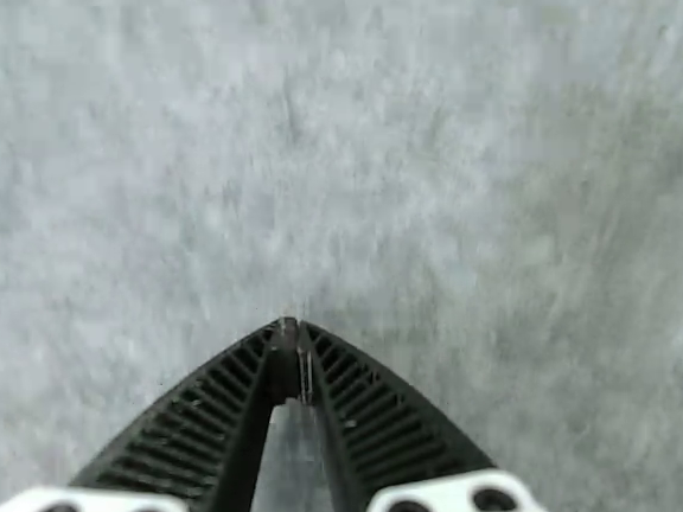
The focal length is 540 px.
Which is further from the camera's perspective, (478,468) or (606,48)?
(606,48)

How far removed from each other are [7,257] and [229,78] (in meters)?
0.077

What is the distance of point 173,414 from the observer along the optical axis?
92 mm

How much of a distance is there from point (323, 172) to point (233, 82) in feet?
0.120

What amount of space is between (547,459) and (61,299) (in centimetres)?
12.7

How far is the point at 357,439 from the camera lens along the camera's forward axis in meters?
0.089

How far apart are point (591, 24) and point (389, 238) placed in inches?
3.17

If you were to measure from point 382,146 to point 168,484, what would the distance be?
9.7cm

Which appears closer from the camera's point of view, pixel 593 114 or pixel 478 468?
pixel 478 468

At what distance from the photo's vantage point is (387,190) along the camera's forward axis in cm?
14.2

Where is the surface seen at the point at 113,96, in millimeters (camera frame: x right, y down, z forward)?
(-64, -45, 149)

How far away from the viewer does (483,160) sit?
0.142 meters

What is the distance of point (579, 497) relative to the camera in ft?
0.417

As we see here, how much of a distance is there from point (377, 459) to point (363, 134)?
0.088 metres

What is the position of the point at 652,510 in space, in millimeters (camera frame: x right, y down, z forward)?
(71, 58, 126)

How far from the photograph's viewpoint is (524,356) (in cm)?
13.3

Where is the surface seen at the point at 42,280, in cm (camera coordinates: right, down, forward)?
(-7.9, 0.6, 14.1)

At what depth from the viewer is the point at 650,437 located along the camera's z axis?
129 millimetres

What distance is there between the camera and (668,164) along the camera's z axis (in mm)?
140

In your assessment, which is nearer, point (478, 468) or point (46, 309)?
point (478, 468)

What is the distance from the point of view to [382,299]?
0.137m
